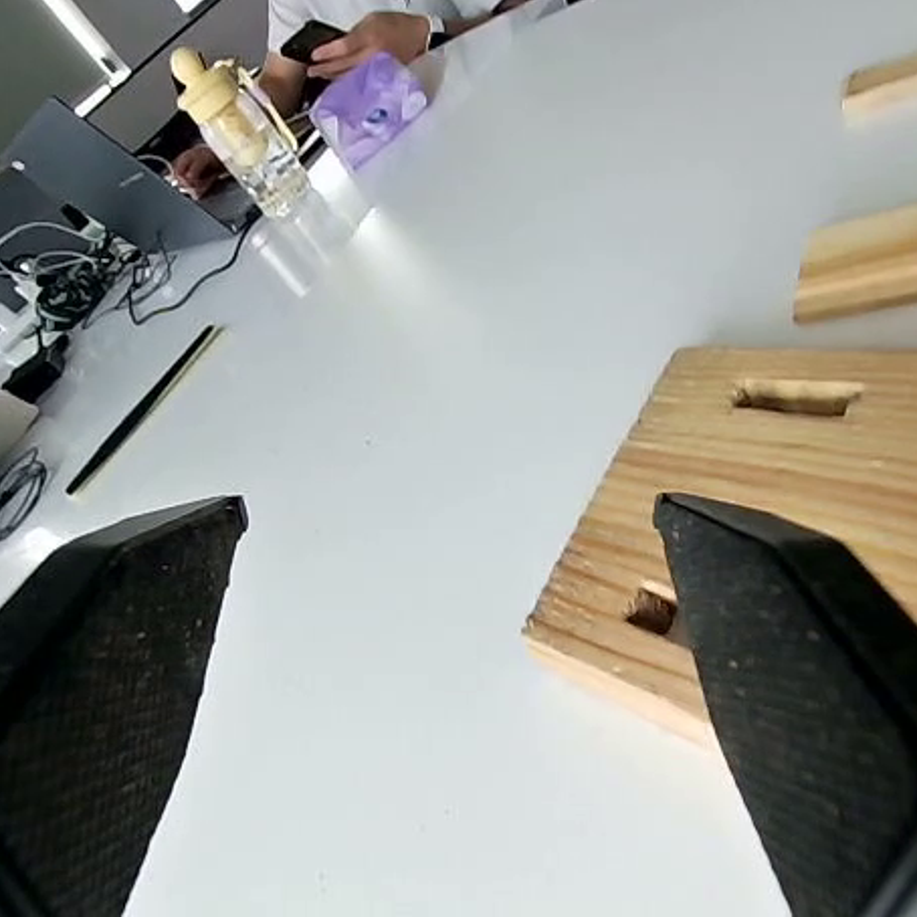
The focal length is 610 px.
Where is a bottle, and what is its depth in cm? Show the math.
Location: (239, 120)
Opposite edges: (213, 148), (270, 102)
Size in pixels = sqrt((270 - 213)**2 + (148 - 102)**2) = 73 px
Real size ~ 8.5 cm
Depth = focal length * real size / size in pixels = 610 * 8.5 / 73 = 71.0 cm
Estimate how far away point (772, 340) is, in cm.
25.0
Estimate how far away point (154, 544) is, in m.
0.07
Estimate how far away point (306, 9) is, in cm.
102.9
